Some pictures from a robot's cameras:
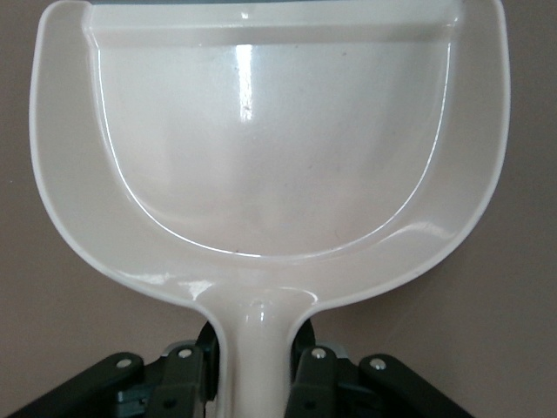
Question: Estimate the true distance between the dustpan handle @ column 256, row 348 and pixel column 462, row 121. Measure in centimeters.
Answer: 16

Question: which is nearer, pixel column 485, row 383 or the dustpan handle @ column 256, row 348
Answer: dustpan handle @ column 256, row 348

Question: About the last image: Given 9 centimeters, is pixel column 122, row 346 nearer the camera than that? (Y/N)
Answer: N

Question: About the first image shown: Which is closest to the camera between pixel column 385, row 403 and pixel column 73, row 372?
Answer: pixel column 385, row 403

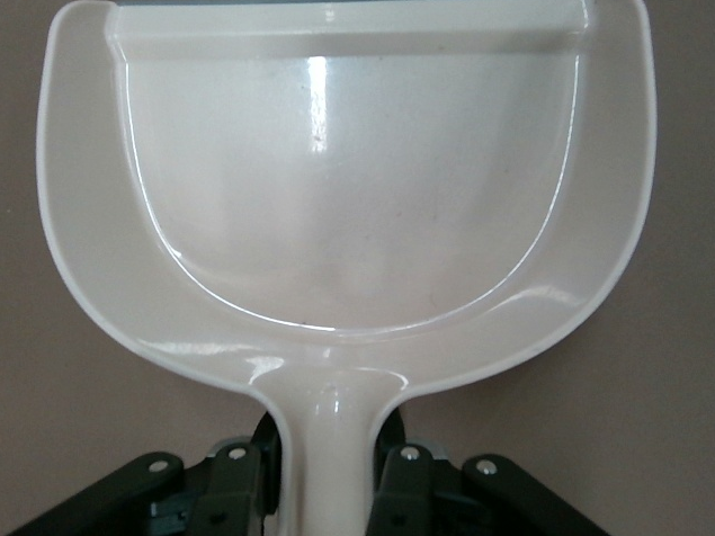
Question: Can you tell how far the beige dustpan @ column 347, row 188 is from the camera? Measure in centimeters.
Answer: 19

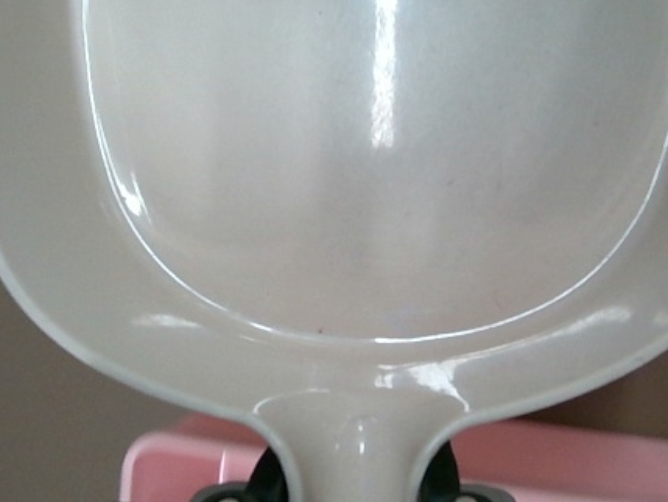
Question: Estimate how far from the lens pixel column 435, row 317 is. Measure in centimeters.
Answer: 19

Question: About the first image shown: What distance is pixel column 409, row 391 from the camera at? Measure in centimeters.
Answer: 10

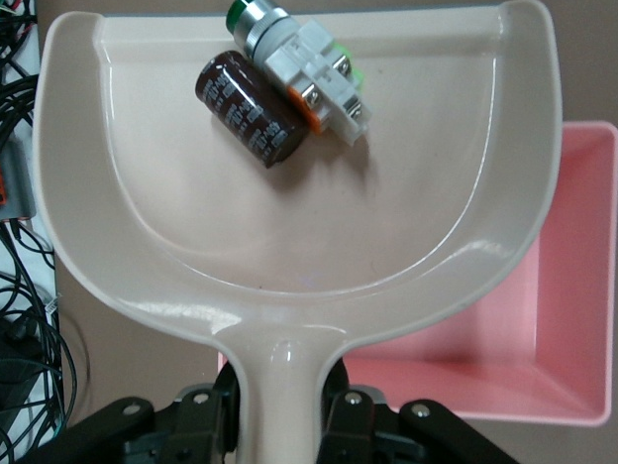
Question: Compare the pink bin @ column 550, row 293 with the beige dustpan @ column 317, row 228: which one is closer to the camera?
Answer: beige dustpan

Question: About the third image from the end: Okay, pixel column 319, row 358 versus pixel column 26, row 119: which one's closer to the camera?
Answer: pixel column 319, row 358

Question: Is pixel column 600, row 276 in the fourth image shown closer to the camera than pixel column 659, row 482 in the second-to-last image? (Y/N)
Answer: N

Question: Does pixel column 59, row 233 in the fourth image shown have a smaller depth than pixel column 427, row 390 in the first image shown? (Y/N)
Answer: N

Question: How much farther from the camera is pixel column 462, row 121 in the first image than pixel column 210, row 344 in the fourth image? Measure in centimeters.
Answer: 4

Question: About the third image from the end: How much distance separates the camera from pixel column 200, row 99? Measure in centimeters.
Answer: 19

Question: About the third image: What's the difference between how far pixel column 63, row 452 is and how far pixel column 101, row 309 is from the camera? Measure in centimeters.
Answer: 19

